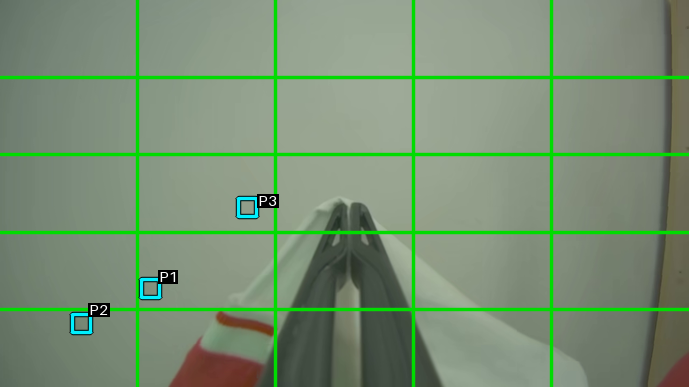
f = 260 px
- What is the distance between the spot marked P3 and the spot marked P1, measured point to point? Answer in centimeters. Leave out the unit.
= 16.8
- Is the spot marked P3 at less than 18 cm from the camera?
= no
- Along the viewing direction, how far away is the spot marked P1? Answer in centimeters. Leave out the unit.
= 34.4
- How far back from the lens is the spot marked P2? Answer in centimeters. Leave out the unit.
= 31.0
